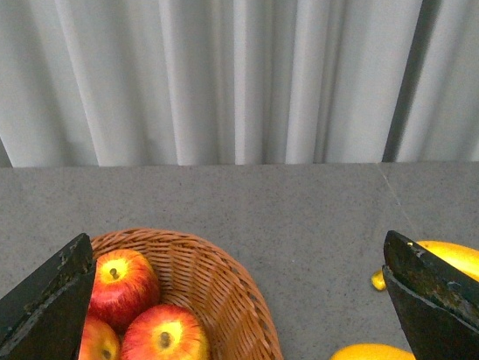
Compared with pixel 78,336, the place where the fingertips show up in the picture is higher.
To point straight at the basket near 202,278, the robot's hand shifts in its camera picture down.
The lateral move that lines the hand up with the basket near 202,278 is 5 millimeters left.
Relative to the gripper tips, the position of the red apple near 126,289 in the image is lower.
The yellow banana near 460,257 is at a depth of 357 millimeters.
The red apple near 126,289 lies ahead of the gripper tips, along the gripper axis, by 130 millimeters.
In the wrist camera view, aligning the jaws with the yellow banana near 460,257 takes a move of 261 millimeters right and 192 millimeters down.
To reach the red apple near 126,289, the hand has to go left.
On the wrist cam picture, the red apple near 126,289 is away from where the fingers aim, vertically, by 176 millimeters down.
